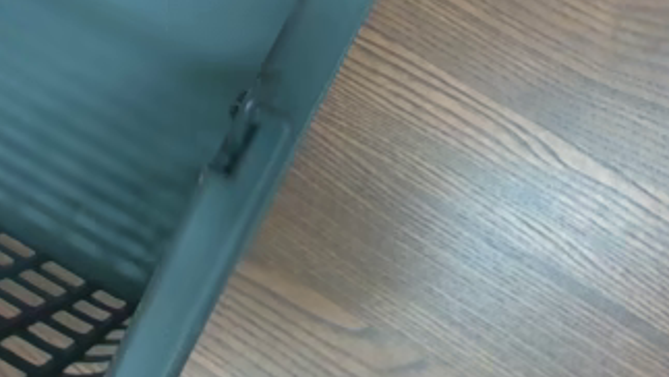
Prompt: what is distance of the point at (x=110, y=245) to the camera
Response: It's about 44.0 centimetres away.

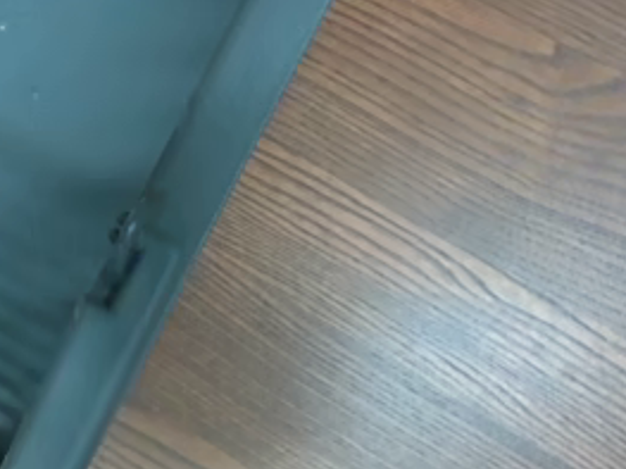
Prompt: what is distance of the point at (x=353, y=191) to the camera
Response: It's about 44.1 centimetres away.

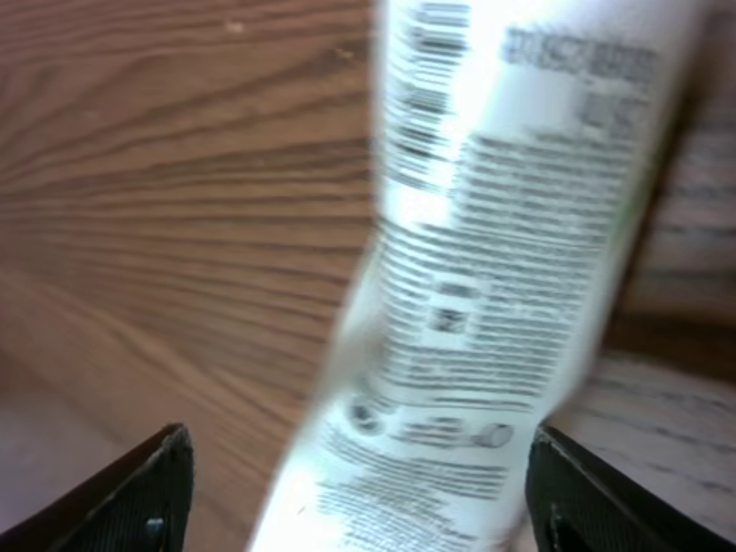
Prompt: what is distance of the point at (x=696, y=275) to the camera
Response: It's about 9.8 centimetres away.

